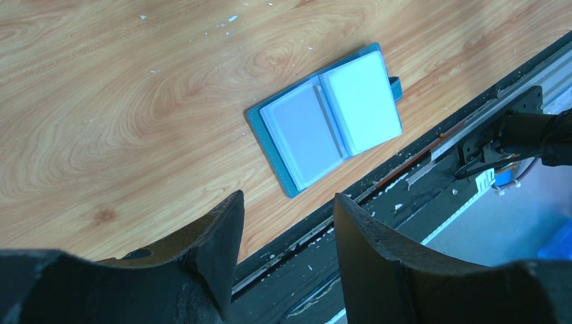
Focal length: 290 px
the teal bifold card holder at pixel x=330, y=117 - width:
10.0 centimeters
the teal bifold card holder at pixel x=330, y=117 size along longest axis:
16.1 centimeters
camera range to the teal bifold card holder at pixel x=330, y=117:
30.3 centimeters
